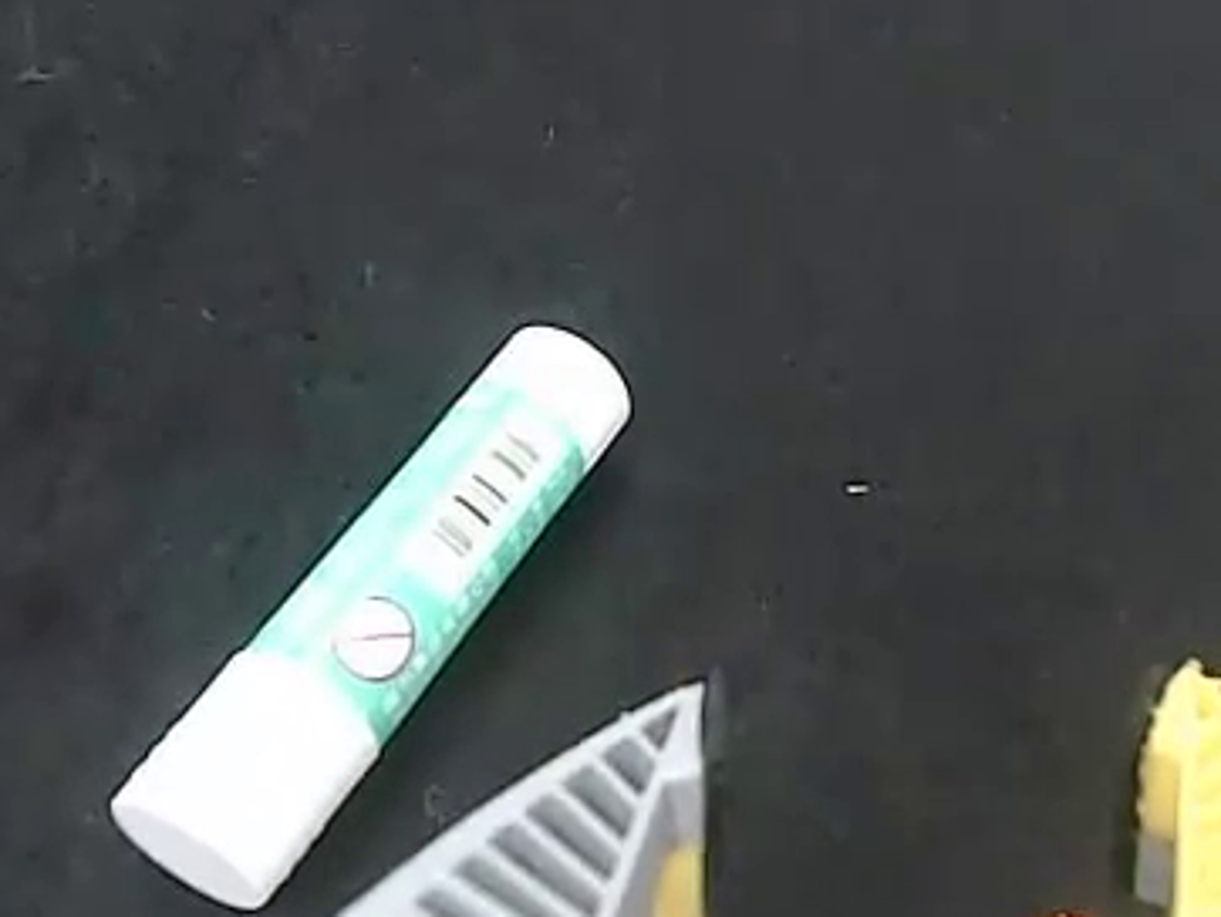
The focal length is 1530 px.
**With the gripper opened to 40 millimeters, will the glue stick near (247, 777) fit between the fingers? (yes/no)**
Yes.

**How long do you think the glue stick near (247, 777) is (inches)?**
Around 3.5 inches long.

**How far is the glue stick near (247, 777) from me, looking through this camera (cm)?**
Close to 18.2 centimeters.

